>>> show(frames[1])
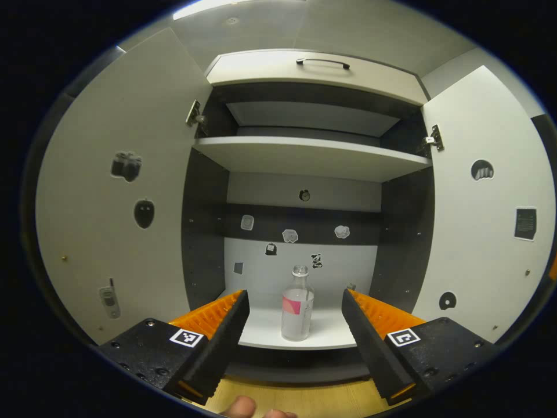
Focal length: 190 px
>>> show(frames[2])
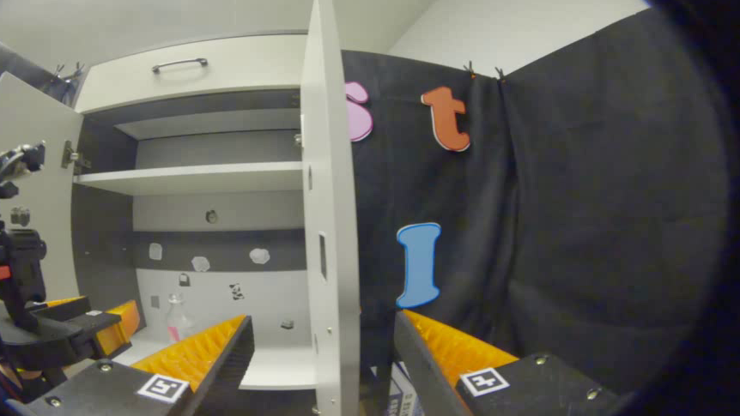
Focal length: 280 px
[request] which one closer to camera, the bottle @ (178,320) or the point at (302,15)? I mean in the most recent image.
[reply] bottle @ (178,320)
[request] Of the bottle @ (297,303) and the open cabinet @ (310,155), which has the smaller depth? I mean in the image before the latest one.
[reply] bottle
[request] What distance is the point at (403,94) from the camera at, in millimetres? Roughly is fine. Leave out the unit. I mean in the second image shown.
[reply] 827
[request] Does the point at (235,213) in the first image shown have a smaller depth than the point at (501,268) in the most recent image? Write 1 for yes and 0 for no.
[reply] 1
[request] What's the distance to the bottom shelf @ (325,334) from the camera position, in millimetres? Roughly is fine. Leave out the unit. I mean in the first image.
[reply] 308
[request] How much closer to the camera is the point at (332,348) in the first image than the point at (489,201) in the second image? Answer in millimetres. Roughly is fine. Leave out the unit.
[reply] 587
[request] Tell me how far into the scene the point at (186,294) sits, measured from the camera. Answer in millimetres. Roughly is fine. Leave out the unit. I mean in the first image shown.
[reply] 283
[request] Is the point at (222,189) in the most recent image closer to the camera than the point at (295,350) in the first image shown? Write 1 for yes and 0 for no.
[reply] 0
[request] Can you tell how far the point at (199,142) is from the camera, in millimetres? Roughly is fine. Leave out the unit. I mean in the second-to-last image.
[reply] 309
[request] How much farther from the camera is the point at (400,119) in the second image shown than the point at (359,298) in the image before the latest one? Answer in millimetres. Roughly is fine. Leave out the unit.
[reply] 693
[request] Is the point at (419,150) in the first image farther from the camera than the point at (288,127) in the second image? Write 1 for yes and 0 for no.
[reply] 0
